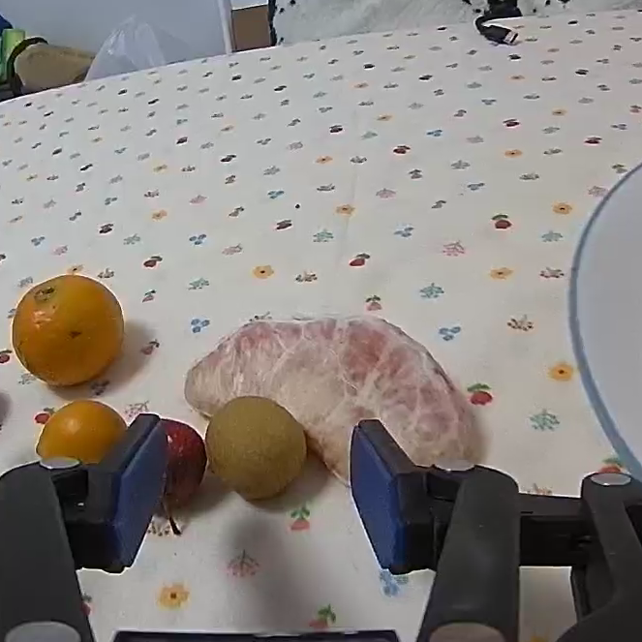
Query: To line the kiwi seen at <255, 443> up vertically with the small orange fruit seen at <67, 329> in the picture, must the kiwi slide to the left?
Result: yes
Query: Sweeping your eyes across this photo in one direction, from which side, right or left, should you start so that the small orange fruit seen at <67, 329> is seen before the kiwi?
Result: left
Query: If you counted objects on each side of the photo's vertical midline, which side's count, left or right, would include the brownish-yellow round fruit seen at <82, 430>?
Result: left
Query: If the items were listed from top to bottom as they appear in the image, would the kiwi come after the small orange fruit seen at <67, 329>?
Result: yes
